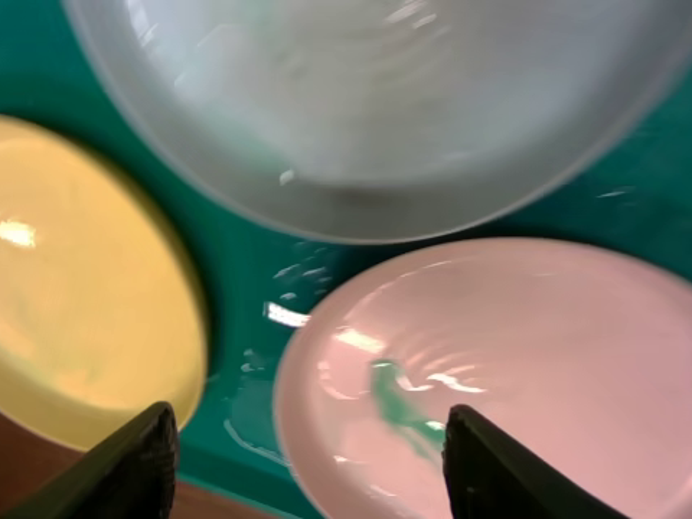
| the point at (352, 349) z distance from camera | 8.4 inches |
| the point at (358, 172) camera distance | 6.8 inches |
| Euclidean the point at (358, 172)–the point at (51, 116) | 5.6 inches |
